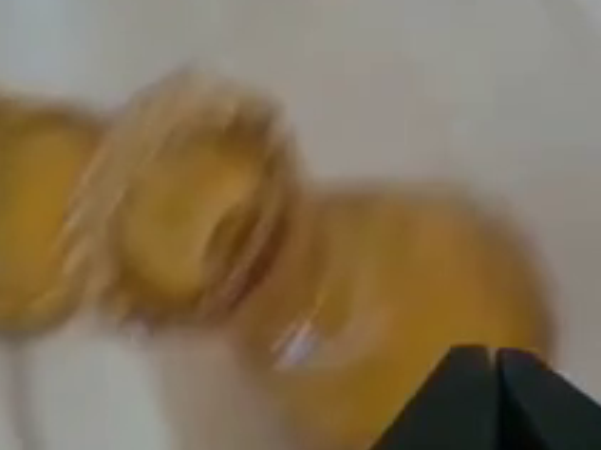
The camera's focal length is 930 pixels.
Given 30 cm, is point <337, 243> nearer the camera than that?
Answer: yes
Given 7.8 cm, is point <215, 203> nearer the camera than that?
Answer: no
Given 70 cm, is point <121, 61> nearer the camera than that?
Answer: yes
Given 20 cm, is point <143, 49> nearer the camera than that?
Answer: no
